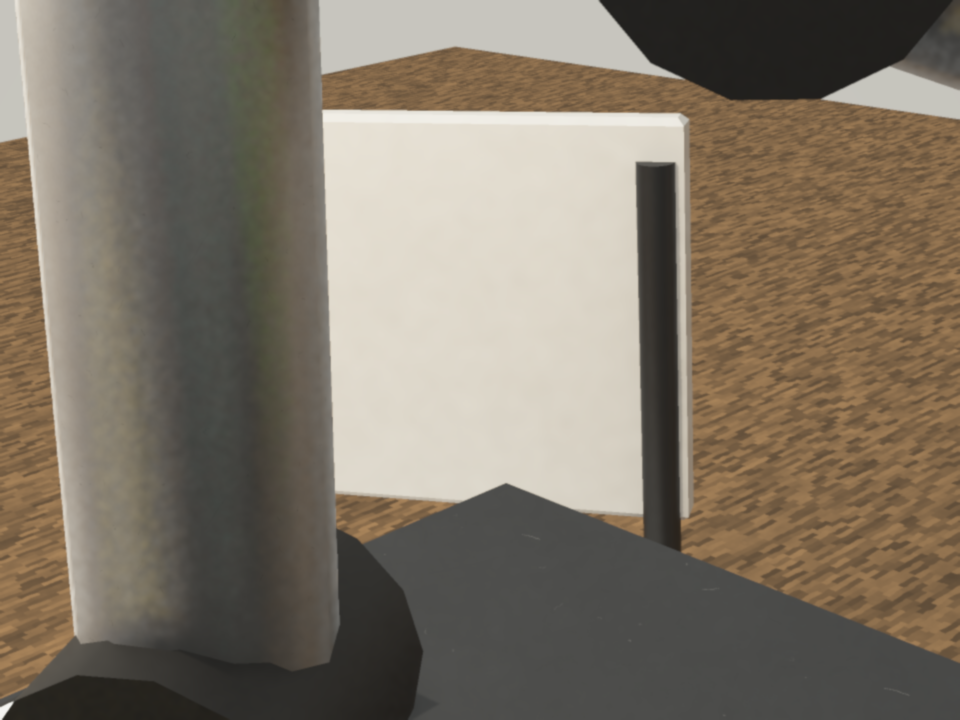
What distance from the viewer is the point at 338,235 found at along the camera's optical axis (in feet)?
4.252

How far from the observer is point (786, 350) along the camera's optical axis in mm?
3199

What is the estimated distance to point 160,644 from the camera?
0.418m

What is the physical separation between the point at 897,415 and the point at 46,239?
261.1cm

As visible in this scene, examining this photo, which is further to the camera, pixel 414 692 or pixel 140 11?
pixel 414 692

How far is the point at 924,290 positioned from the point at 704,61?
320.1 cm

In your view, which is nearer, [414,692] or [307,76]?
[307,76]

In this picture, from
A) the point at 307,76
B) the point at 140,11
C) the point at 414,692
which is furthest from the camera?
the point at 414,692

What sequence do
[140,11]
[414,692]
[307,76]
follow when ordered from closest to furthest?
[140,11]
[307,76]
[414,692]

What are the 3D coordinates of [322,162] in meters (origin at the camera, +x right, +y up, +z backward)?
(-0.037, 0.046, -0.412)

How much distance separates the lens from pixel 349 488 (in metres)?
1.369

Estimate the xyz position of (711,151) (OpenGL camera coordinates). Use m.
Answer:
(0.614, 0.553, -4.649)

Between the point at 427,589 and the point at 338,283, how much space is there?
1.544 feet

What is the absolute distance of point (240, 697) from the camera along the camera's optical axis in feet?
1.349

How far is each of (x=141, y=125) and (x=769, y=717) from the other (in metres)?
0.473

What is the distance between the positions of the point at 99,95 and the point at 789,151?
4.353m

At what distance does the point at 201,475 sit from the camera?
0.403m

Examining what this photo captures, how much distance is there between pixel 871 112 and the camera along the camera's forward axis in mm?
4984

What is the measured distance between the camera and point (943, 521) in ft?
8.227

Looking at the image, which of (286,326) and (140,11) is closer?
(140,11)

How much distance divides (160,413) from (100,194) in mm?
51

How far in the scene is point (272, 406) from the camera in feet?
1.329

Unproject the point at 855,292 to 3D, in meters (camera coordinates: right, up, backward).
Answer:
(0.747, 0.134, -3.489)
